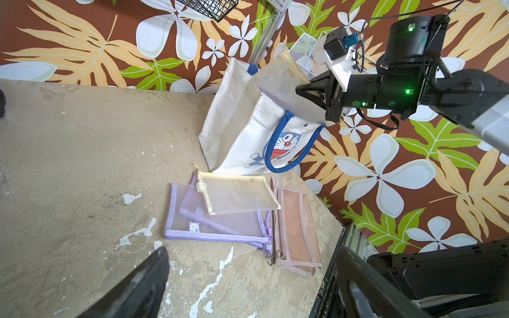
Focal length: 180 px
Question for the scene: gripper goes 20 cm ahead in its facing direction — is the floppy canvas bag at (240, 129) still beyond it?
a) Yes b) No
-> a
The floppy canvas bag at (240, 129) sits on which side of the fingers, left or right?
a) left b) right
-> a
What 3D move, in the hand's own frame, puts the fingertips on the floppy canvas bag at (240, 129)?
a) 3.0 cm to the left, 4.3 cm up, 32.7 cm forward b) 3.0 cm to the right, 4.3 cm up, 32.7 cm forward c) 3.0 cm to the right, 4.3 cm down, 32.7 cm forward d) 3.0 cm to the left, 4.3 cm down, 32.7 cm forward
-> d
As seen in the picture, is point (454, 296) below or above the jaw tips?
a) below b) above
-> a
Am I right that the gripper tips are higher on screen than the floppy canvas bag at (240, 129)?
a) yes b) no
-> b
